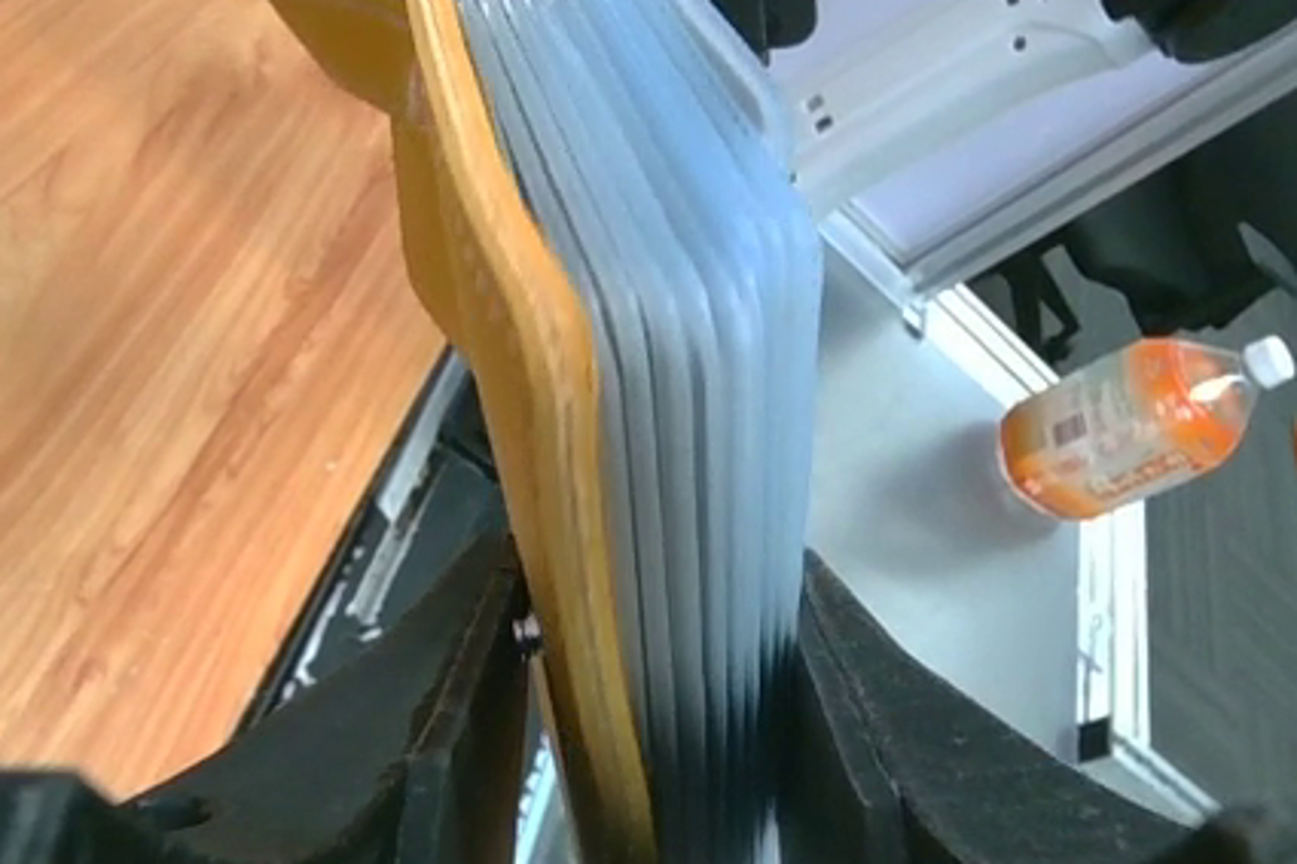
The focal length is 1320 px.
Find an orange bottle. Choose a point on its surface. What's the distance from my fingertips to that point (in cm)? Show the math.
Where the fingertips would meet: at (658, 547), depth ≈ 14.9 cm
Orange bottle: at (1139, 416), depth ≈ 88.7 cm
Ahead = object depth − fingertip depth = 88.7 − 14.9 = 73.8 cm
Right of the fingertips ≈ 32.1 cm
Down from the fingertips ≈ 0.4 cm
Distance = √(ahead² + right² + down²) = √(73.8² + 32.1² + 0.4²) = 80.5 cm
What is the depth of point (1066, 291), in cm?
279.2
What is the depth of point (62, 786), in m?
0.037
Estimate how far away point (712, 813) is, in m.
0.115
